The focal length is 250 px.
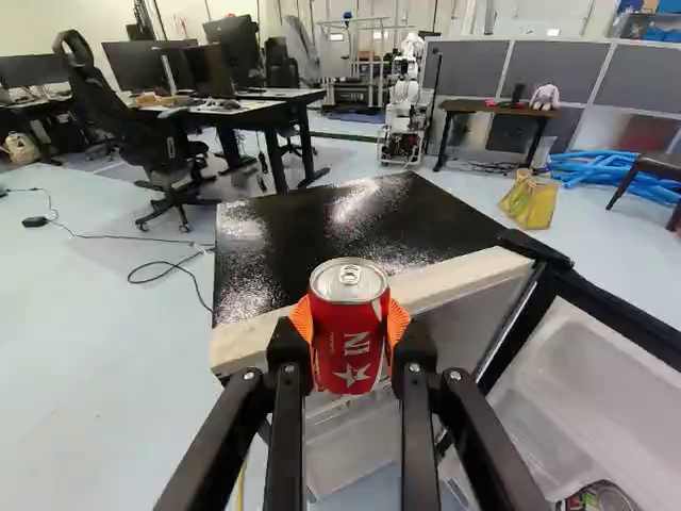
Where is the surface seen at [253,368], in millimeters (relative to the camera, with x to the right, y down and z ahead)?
(-49, 52, 129)

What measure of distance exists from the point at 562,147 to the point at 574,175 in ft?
1.545

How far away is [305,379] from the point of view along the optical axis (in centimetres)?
13.3

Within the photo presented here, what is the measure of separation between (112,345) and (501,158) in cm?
380.3

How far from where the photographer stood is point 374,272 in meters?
0.178

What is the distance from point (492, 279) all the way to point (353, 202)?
29.8 centimetres

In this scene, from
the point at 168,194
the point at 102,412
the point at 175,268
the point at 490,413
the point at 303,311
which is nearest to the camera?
the point at 490,413

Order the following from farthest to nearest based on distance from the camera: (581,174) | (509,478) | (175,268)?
1. (581,174)
2. (175,268)
3. (509,478)

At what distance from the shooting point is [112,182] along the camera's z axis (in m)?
2.733

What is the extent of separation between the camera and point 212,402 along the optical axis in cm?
97.2

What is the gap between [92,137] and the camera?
3.911 m

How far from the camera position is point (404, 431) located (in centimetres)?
9.8

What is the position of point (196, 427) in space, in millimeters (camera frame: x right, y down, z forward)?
(-557, 578, 908)

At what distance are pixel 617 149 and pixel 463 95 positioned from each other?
5.608 feet

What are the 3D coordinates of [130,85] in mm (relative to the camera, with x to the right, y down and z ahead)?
(-1799, -1486, 2006)

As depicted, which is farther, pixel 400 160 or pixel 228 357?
pixel 400 160

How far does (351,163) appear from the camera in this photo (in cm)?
311.0

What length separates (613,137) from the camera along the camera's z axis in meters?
2.540

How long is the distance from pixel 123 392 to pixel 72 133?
501.9 centimetres

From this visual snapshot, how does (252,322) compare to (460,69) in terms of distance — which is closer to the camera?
(252,322)

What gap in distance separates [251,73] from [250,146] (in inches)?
70.85

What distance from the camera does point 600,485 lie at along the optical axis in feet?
1.187

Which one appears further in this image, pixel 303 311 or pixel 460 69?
pixel 460 69
